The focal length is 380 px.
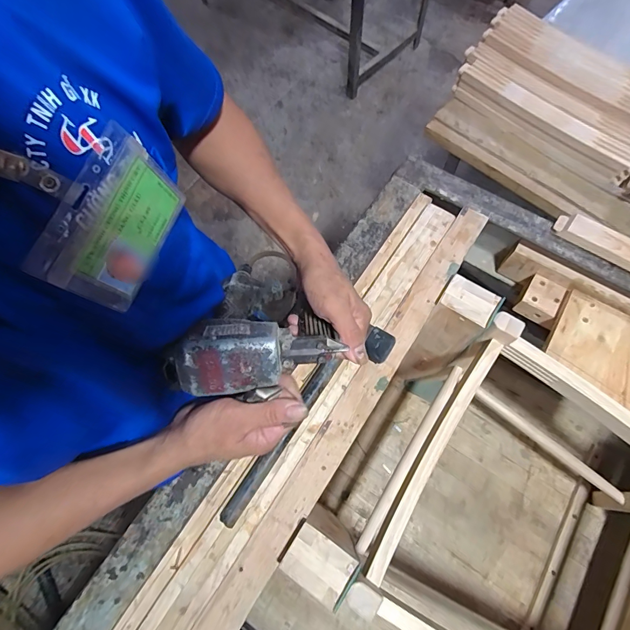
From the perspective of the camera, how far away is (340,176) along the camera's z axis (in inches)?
68.04

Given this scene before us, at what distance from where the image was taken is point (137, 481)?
0.351 metres

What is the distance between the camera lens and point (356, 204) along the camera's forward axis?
1693mm

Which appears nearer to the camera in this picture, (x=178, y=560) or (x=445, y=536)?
(x=178, y=560)

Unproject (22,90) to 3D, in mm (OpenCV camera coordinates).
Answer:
(-146, -112, 190)

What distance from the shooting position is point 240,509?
491mm

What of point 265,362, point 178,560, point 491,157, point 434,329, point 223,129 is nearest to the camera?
point 265,362

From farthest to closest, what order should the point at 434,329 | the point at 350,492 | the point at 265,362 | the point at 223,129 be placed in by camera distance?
1. the point at 350,492
2. the point at 434,329
3. the point at 223,129
4. the point at 265,362

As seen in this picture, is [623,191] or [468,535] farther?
[468,535]

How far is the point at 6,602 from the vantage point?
1118 millimetres

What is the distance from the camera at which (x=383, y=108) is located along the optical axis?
1891 millimetres

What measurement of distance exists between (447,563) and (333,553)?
52.8 cm

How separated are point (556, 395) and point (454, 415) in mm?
577

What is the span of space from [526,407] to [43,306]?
41.54 inches

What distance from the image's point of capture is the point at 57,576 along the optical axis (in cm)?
115.9

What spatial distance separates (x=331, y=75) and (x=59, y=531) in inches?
87.39

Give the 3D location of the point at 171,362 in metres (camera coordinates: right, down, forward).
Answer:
(-0.131, 0.044, 0.348)

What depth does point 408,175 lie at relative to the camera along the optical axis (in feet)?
2.326

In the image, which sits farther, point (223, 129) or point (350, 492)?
point (350, 492)

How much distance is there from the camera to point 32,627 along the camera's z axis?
112.9cm

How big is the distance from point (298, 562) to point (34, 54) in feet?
1.739

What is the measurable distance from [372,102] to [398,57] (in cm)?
38.2

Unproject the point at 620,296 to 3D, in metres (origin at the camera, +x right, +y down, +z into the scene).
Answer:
(0.515, -0.031, 0.642)
